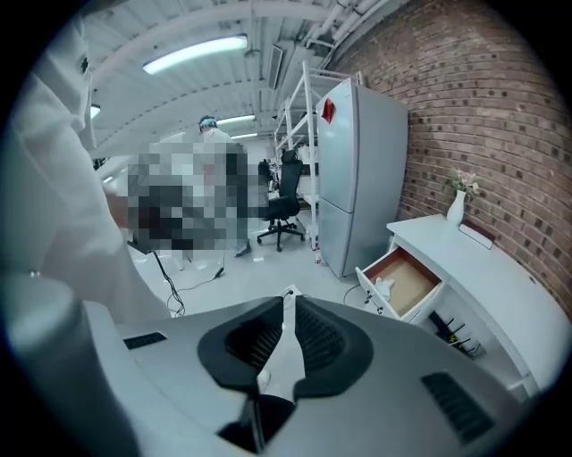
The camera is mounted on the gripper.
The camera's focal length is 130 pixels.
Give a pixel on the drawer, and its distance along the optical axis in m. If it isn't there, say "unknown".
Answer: [409, 281], 0.55 m
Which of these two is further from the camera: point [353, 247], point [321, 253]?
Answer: Point [321, 253]
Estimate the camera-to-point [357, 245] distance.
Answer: 1.10 m
